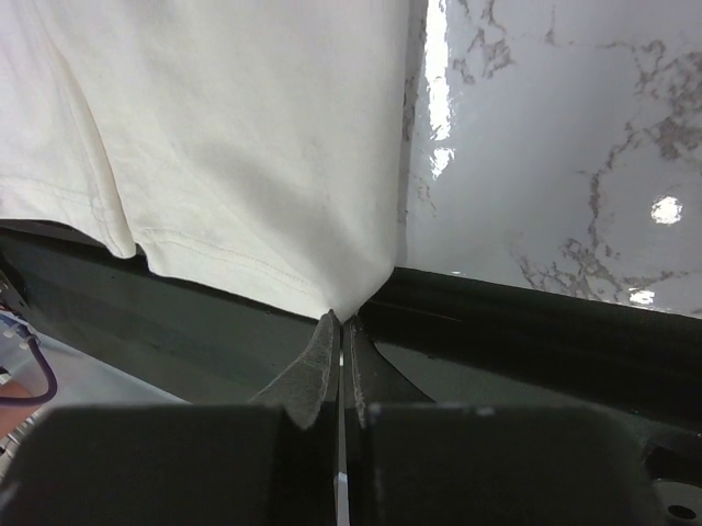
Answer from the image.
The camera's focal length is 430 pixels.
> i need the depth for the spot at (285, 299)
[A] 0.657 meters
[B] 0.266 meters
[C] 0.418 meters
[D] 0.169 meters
[D] 0.169 meters
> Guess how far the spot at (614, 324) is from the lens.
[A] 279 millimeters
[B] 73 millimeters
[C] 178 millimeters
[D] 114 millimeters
[D] 114 millimeters
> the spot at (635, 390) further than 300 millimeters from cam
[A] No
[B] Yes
[A] No
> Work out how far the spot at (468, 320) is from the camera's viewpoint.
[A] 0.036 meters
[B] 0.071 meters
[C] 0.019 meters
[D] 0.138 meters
[D] 0.138 meters
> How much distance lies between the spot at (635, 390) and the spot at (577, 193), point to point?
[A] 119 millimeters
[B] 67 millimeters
[B] 67 millimeters
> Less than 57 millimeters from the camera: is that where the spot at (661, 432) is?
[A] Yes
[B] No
[B] No
